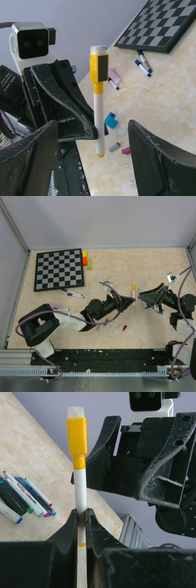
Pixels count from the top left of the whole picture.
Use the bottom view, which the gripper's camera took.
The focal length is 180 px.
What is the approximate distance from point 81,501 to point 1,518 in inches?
9.18

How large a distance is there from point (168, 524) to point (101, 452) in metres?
0.163

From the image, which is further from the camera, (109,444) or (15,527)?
(15,527)

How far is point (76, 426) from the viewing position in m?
0.115

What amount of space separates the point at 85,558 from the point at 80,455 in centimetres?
6.7

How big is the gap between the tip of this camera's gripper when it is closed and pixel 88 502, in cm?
39.0

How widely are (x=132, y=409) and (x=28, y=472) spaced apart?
286mm

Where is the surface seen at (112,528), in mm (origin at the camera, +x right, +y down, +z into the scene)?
(44, 120, 556)

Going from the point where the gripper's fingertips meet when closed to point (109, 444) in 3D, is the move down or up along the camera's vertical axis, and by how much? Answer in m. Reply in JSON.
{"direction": "up", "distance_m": 0.074}

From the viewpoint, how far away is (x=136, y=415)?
246 mm

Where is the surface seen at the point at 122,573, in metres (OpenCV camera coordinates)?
(0.004, 0.015, 0.032)

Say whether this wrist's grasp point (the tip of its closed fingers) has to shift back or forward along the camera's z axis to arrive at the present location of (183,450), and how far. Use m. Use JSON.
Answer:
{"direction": "forward", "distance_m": 0.040}

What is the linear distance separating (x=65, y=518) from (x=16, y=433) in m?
0.274

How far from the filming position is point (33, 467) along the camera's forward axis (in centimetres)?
44.1

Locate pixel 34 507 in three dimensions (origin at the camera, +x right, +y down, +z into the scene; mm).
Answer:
(-131, 36, 357)

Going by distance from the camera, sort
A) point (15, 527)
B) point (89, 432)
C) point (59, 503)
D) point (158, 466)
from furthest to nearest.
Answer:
point (89, 432) > point (59, 503) > point (15, 527) > point (158, 466)

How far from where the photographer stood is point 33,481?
16.17 inches

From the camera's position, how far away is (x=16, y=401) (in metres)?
0.566

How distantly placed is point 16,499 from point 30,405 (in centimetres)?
46.8

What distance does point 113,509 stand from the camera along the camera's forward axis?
681 millimetres

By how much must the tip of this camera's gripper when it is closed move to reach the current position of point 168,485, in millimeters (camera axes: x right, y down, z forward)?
(85, -24, 40)

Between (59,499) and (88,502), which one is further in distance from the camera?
(88,502)

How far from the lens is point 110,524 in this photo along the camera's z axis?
56.0 centimetres

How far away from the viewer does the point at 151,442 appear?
0.213m

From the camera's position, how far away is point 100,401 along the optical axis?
57.5 centimetres

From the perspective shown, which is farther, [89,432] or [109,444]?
[89,432]

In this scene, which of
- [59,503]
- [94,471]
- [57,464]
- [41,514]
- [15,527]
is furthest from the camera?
[57,464]
